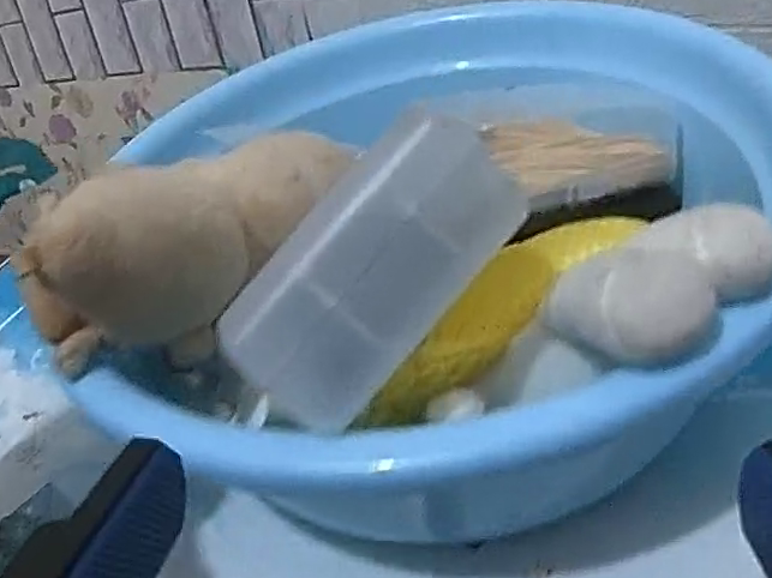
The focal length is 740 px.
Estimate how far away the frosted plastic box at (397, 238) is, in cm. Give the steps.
Real size ≈ 6.0 cm
Endpoints: (265, 393), (481, 141)
Size in the image = √((481 - 265)² + (393 - 141)²) = 332 px
Depth = focal length · real size / size in the image = 740 · 6.0 / 332 = 13.4 cm
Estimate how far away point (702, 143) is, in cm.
25.9
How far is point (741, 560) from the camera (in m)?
0.191
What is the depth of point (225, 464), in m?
0.134
